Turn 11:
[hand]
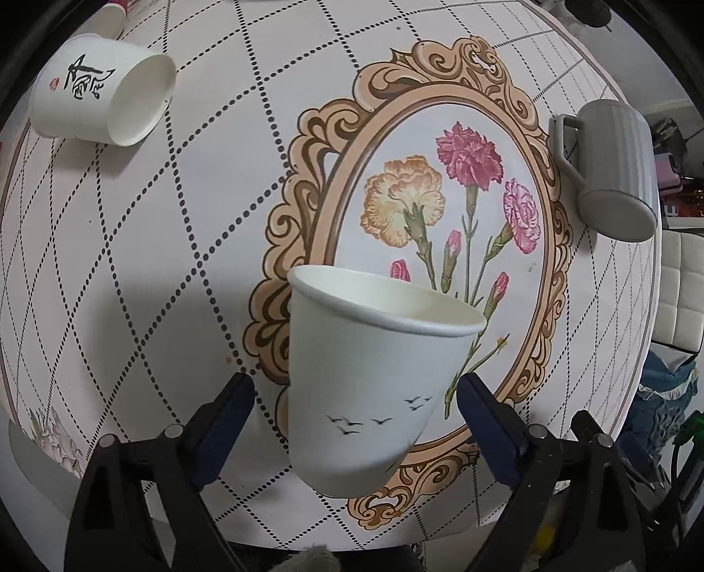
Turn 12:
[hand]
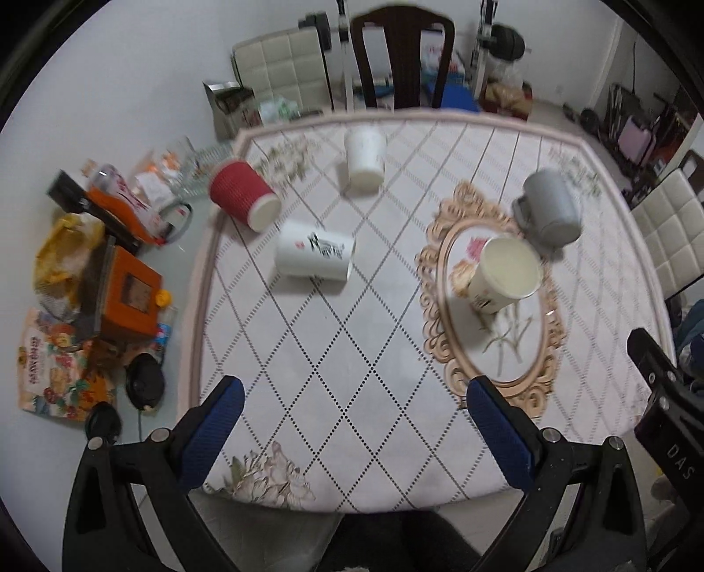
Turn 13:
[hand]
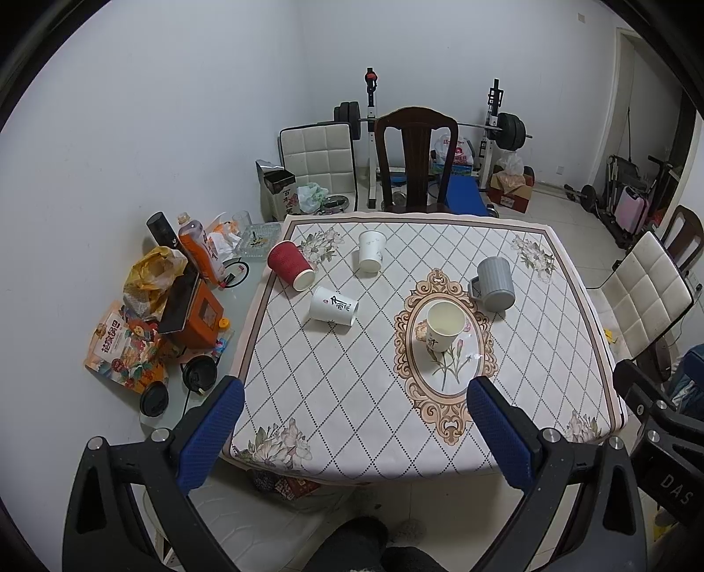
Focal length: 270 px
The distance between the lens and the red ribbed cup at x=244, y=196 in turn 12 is 34.5 centimetres.
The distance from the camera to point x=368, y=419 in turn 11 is 8.1 centimetres.
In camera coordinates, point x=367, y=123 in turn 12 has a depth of 47.8 centimetres.
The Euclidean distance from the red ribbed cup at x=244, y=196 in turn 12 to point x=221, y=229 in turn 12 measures 9.5 centimetres.
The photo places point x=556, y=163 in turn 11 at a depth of 15.1 centimetres.
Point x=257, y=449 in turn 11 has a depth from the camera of 13.5 centimetres.
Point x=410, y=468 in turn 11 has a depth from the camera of 15.7 centimetres.
